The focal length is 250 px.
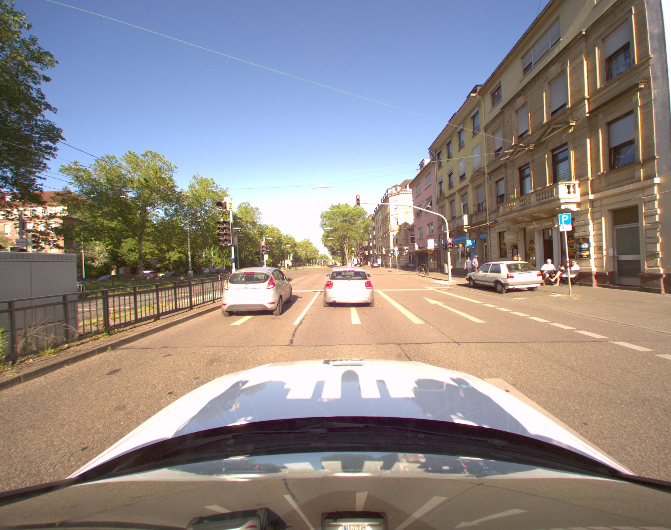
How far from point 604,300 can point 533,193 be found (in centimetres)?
705

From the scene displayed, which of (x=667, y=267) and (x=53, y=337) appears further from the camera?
(x=667, y=267)

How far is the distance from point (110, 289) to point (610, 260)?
1732 cm

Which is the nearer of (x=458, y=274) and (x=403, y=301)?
(x=403, y=301)

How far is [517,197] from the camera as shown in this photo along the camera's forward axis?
1442cm

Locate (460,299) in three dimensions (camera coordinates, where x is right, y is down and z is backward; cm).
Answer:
(497, 144, -1035)

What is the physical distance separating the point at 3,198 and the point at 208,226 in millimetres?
25719

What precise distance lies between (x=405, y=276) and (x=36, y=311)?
24247 mm

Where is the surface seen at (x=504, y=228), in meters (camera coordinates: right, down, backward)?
(11.41, -2.43, -17.46)

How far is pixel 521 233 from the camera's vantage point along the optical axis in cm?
1578

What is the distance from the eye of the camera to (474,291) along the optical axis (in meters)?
12.7

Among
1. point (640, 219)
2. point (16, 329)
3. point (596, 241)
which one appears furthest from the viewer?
point (596, 241)

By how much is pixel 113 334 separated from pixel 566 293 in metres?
14.7

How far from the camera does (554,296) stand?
9780 millimetres

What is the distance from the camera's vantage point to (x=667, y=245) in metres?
8.84

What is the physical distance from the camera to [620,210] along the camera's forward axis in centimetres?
1041

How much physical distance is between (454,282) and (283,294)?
1304cm

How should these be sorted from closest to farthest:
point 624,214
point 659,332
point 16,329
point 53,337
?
point 16,329 → point 53,337 → point 659,332 → point 624,214

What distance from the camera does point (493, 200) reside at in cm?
1850

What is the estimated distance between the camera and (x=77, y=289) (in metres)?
4.87

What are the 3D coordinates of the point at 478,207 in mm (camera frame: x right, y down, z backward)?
(11421, -4560, -20789)

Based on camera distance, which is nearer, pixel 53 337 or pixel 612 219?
pixel 53 337

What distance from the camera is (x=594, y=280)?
11284 mm
